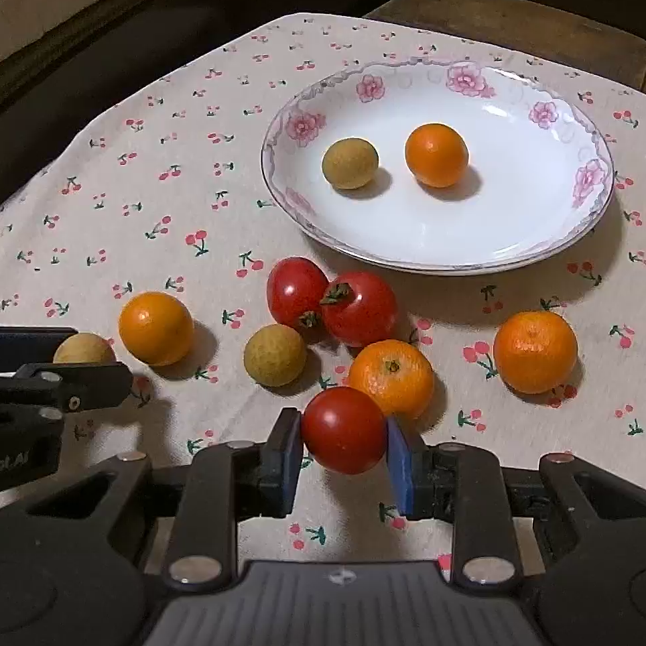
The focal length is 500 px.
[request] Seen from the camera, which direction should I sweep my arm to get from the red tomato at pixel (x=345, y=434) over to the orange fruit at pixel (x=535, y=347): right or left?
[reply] Right.
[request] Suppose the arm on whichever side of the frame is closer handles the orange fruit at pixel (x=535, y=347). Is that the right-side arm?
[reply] Yes.
